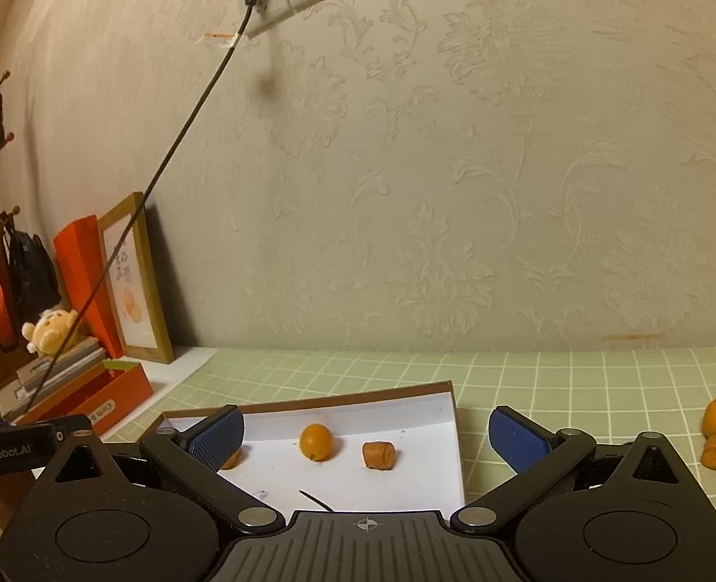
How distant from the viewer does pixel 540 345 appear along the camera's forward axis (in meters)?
0.408

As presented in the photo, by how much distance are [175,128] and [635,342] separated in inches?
30.08

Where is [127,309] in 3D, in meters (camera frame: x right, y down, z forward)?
(-0.521, 0.033, 0.728)

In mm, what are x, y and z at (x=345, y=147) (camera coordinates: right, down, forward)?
(-16, -179, 440)

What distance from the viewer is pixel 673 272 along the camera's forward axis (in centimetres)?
30.0

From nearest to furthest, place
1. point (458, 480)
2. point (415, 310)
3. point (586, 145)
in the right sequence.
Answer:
point (458, 480) < point (586, 145) < point (415, 310)

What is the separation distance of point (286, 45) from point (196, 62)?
190mm

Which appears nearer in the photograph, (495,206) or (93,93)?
(495,206)

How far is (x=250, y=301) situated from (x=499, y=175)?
1.434ft

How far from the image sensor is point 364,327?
52.3 centimetres

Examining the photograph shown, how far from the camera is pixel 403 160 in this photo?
0.414 meters

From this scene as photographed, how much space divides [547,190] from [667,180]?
0.140 meters

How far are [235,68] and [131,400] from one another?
0.537 m

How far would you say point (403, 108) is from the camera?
0.389 metres

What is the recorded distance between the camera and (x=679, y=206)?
10.84 inches

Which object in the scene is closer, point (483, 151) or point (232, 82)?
point (483, 151)

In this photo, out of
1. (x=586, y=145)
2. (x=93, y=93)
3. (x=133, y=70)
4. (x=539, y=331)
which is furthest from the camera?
(x=93, y=93)

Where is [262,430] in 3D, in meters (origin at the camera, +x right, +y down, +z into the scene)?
(-0.099, 0.142, 0.356)

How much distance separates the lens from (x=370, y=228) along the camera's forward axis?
0.466 metres

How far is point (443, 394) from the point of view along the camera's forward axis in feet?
1.026

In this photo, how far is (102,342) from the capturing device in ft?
2.653

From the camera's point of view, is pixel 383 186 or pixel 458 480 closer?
pixel 458 480

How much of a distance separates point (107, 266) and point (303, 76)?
14.39 inches
